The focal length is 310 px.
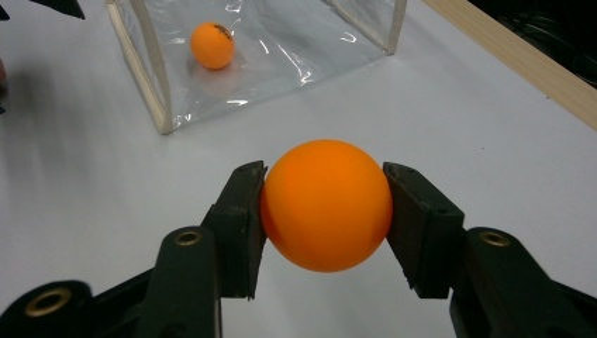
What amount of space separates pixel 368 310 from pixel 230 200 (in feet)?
0.500

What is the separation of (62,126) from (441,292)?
0.972 feet

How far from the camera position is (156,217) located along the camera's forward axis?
8.43 inches

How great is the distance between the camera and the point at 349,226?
7.3 centimetres

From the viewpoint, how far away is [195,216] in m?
0.216

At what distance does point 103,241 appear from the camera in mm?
203

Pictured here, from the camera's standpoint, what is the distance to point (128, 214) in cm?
21.4

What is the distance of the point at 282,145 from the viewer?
0.253 meters

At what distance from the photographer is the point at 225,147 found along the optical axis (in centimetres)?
24.9

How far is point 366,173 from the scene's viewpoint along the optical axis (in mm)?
78

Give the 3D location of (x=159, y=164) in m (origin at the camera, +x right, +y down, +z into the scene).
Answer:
(-0.107, -0.004, 0.237)

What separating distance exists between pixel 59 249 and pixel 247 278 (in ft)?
0.630

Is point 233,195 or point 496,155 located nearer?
point 233,195

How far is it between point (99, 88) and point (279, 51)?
0.173 meters

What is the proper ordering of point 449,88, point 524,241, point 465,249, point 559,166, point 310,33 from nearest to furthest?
point 465,249 < point 524,241 < point 559,166 < point 449,88 < point 310,33

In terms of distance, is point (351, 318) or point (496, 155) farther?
point (496, 155)

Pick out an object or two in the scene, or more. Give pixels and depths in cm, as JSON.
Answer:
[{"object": "ball", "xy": [325, 204], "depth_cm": 7.2}, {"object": "bag", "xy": [282, 48], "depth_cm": 31.9}]

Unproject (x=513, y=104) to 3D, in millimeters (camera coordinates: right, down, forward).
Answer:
(209, -62, 295)
